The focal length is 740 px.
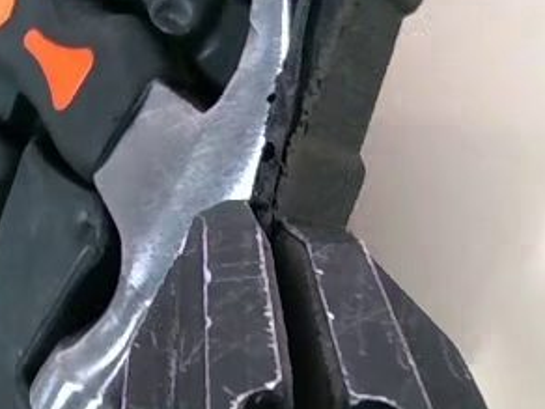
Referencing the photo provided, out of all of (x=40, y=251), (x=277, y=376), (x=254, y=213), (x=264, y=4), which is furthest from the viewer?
(x=40, y=251)

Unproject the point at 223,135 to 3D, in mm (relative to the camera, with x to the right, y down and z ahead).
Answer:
(-8, -11, 121)

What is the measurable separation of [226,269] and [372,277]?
1.5 cm

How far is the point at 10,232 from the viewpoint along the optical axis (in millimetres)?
152

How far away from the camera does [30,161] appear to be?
0.153 meters

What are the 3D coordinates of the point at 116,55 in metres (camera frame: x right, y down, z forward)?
(-0.030, -0.029, 0.144)

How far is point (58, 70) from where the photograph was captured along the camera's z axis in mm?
149

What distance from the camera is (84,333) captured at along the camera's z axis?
0.134 m

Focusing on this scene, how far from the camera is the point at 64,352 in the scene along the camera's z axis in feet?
0.440

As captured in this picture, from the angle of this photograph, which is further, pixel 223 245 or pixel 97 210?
pixel 97 210

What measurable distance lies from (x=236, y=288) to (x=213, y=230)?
1.6 cm

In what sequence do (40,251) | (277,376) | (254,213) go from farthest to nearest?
(40,251)
(254,213)
(277,376)

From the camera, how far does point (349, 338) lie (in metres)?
0.068

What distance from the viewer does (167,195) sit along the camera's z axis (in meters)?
0.127

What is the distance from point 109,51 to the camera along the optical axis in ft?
0.474

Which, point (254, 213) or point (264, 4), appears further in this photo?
point (264, 4)

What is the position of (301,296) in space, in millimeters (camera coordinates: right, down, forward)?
(3, 9, 77)

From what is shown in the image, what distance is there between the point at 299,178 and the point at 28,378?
75mm

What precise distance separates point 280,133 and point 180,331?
37 millimetres

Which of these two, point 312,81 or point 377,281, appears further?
point 312,81

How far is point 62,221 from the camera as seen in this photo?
144 mm

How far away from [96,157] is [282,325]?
0.274ft

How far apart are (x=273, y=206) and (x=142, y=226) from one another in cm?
3.9
